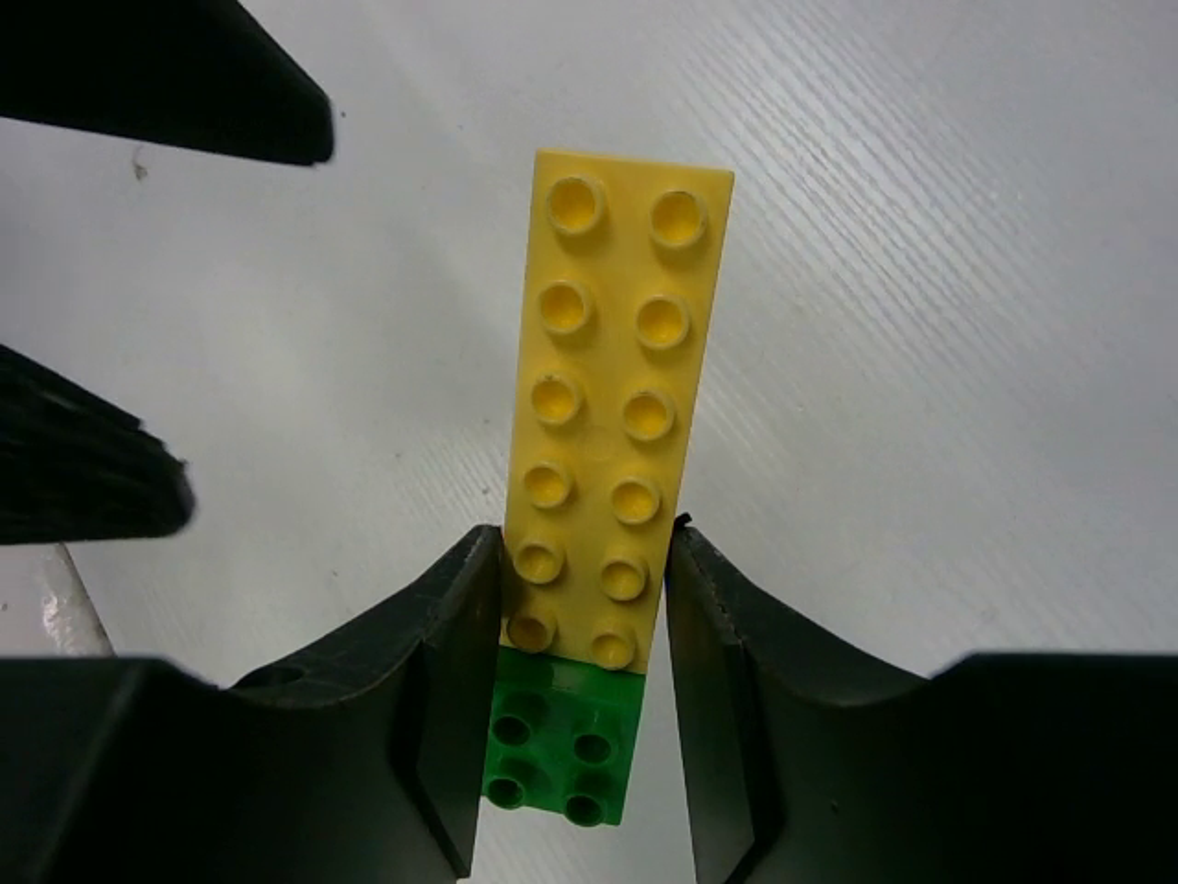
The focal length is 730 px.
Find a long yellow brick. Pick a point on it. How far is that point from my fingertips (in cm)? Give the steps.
Where the fingertips would meet: pixel (582, 540), depth ≈ 14.9 cm
Long yellow brick: pixel (608, 406), depth ≈ 12.4 cm
Forward = object depth - fingertip depth = 12.4 - 14.9 = -2.5 cm
Right of the fingertips ≈ 0.4 cm
Down from the fingertips ≈ -2.6 cm
Straight-line distance = sqrt(forward^2 + right^2 + down^2) = sqrt((-2.5)^2 + 0.4^2 + (-2.6)^2) = 3.6 cm
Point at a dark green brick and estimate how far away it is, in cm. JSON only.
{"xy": [562, 737], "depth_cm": 14.1}
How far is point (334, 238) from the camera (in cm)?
28.9
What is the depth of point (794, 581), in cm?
22.1
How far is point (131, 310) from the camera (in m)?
0.328
